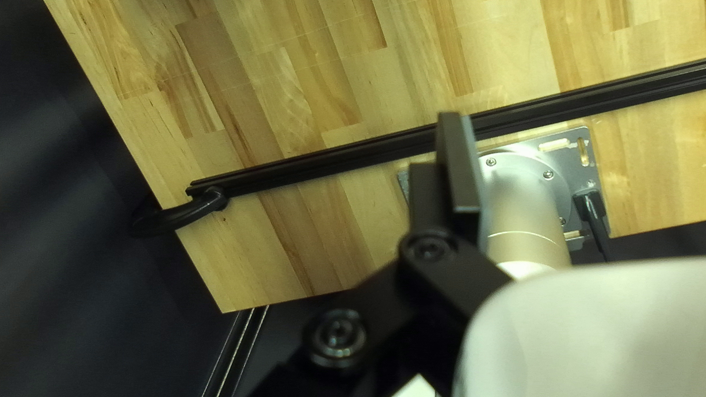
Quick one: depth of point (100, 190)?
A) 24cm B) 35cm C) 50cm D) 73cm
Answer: D
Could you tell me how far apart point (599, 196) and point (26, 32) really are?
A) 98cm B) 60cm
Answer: B
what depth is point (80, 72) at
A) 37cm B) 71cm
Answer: B
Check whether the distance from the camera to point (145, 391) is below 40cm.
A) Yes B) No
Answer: B
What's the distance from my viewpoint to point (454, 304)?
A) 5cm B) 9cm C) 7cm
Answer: B
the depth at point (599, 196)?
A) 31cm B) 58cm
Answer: B
